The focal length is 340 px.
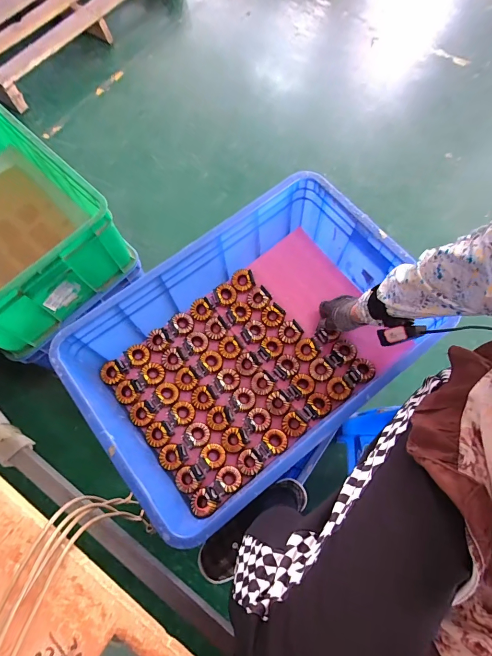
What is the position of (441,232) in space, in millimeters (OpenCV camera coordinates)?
(647, -306, 1158)

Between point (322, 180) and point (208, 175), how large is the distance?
682 millimetres

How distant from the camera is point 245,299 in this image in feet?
2.560

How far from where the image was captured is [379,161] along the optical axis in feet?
3.941

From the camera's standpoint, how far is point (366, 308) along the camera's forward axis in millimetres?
549

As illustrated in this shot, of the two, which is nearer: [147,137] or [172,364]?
[172,364]

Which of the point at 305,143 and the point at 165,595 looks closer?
the point at 165,595

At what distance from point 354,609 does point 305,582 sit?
43mm

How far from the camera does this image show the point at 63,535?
254 millimetres

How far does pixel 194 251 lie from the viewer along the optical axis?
653mm

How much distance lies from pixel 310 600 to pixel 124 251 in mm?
846

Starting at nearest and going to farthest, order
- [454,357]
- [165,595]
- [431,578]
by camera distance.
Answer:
1. [431,578]
2. [454,357]
3. [165,595]

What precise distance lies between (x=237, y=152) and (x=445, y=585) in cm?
136.0

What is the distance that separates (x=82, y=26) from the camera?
151.5cm

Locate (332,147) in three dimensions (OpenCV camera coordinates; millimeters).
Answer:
(298, -608, 1249)

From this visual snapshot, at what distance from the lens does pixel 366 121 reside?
125.8cm

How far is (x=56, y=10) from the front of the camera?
4.786ft

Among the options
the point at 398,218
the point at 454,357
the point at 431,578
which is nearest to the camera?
the point at 431,578

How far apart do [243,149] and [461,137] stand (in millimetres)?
737

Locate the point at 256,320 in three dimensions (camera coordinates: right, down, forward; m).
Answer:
(0.024, -0.012, 0.747)

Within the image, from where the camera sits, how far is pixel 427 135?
1194 millimetres

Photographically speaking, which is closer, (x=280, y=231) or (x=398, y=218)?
(x=280, y=231)

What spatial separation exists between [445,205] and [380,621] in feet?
4.105
